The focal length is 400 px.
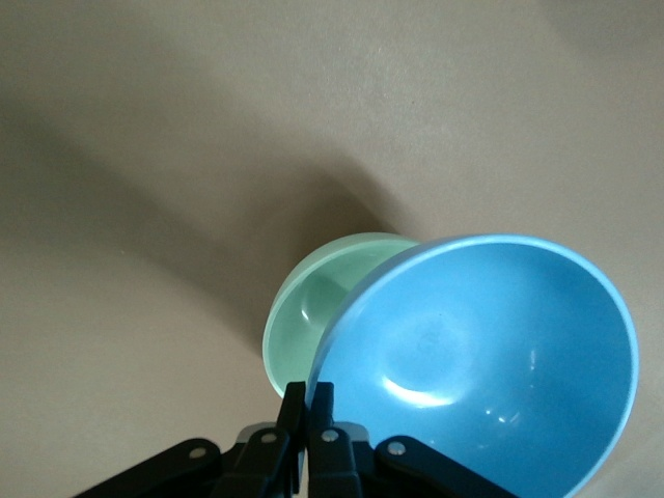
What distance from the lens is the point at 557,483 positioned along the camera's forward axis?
16.8 cm

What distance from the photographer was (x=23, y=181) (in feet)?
0.716

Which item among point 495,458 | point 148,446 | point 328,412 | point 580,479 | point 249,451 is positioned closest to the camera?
point 249,451

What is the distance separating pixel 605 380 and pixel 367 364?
103mm

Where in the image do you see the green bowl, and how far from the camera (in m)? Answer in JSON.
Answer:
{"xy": [311, 311], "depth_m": 0.284}

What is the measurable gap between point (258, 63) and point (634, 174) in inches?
10.96

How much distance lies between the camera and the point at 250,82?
221 millimetres

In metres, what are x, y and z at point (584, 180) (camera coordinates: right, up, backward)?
(0.180, 0.053, -0.289)

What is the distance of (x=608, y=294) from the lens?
161 millimetres

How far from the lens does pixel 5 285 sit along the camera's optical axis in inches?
9.45

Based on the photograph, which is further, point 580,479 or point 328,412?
point 580,479

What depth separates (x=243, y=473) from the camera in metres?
0.095

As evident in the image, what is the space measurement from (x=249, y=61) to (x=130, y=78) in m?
0.063

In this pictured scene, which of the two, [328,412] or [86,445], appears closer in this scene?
[328,412]

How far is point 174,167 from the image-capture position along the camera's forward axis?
0.760 feet

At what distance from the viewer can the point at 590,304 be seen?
0.172 m

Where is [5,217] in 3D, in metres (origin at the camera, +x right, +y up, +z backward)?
(-0.185, 0.020, -0.224)

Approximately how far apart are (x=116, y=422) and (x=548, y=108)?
0.375 metres
